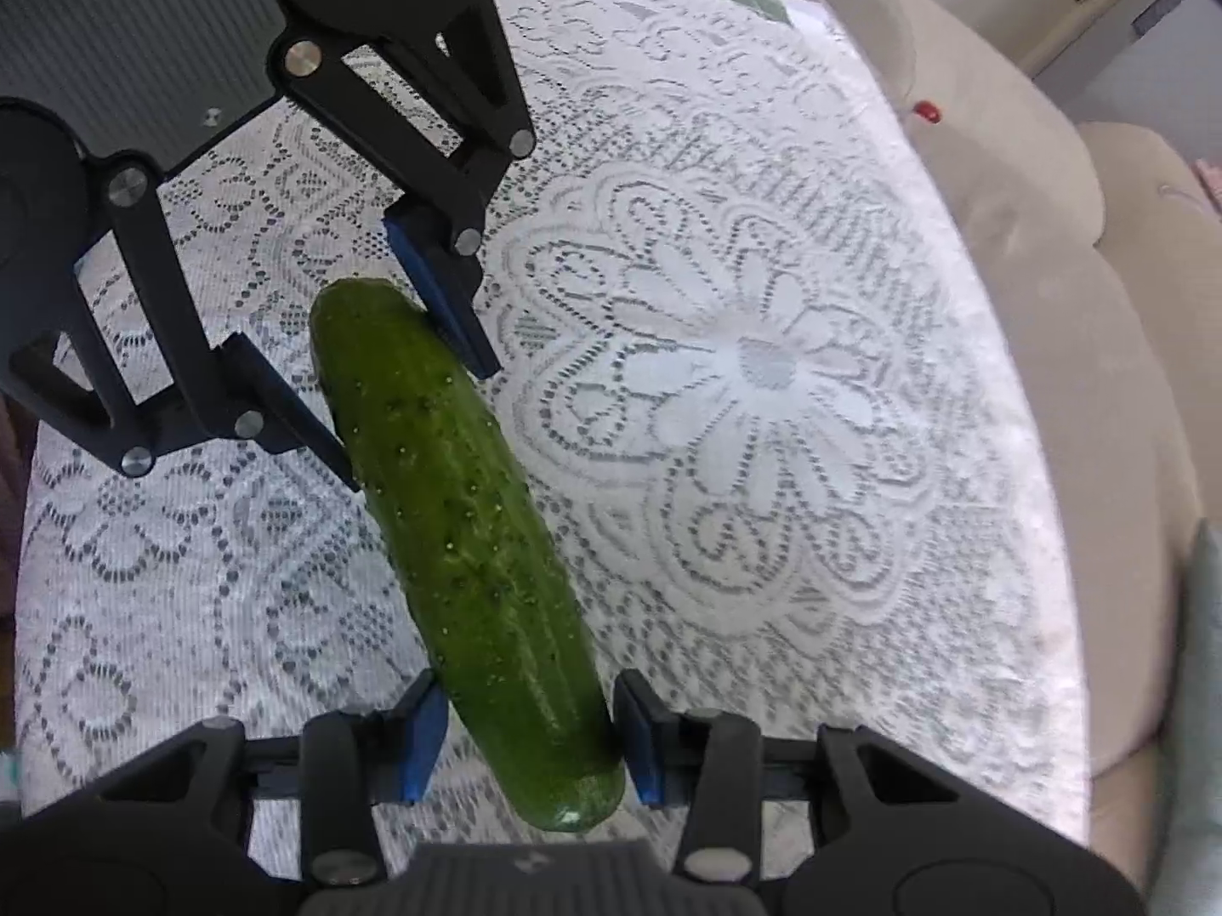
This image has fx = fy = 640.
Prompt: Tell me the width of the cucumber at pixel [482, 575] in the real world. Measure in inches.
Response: 1.3 inches or so.

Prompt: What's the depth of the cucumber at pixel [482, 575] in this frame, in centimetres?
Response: About 12.7 centimetres from the camera.

